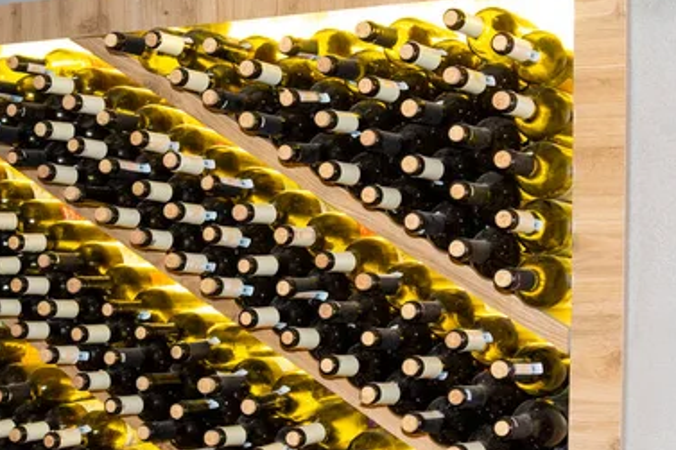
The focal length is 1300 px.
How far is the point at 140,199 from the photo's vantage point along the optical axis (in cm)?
208

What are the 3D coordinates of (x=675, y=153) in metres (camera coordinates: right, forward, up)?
(0.45, 1.75, 0.09)

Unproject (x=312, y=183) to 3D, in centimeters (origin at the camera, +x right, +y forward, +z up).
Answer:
(-4, 192, 6)

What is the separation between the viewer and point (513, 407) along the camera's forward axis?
1817mm

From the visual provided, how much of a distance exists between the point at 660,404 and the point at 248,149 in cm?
71

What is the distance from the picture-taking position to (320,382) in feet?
6.40

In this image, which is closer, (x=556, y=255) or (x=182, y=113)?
(x=556, y=255)

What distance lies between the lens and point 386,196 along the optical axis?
1776 millimetres

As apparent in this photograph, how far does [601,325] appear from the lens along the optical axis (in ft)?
5.78

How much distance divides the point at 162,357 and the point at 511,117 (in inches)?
27.5

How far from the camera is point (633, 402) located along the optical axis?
177 cm

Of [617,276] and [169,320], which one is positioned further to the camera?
[169,320]

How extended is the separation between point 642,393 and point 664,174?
0.97ft

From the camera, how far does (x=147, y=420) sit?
208 cm

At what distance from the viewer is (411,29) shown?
1924mm

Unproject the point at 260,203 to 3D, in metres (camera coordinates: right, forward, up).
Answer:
(-0.12, 1.99, 0.03)

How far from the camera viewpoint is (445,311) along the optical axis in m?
1.89

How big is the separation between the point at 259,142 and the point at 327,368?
38cm

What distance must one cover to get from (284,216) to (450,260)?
0.32 meters

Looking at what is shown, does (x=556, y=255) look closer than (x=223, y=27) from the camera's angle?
Yes

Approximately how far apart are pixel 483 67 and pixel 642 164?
0.84ft
